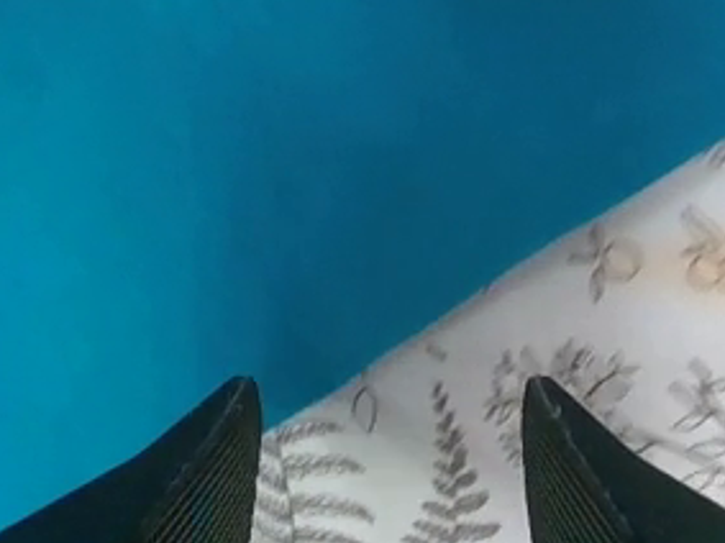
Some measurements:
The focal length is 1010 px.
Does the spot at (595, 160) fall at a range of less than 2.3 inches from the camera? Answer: no
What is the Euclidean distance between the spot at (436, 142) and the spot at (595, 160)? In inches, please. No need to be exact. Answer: approx. 1 inch
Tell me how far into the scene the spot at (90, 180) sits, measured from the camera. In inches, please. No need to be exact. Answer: approx. 6 inches
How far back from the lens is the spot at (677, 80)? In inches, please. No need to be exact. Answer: approx. 5 inches
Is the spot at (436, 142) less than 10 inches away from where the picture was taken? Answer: yes
